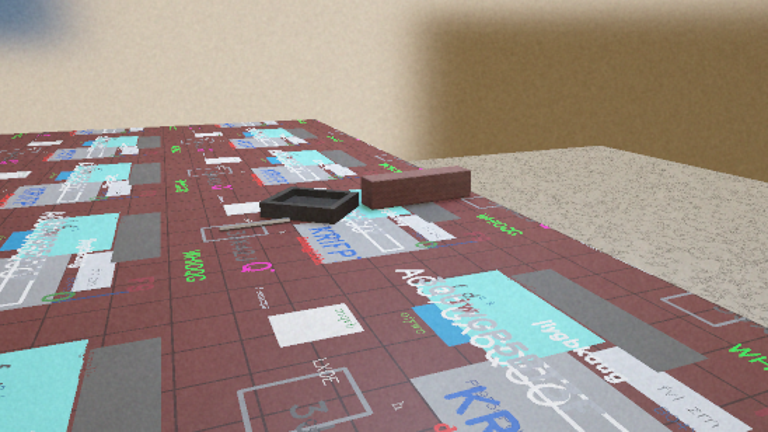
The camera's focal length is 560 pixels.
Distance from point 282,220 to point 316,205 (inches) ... 1.4 inches
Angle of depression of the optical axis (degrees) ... 17 deg
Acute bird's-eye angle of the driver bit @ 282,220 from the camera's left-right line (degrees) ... 24 deg
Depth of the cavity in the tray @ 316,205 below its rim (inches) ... 0.3 inches
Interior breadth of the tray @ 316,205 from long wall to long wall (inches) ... 2.1 inches
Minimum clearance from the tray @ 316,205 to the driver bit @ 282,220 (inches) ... 0.2 inches
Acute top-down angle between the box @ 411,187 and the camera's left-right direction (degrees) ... 26 deg
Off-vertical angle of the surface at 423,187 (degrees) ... 0 deg
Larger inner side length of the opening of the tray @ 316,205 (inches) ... 2.5 inches
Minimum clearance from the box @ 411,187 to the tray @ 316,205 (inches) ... 0.2 inches
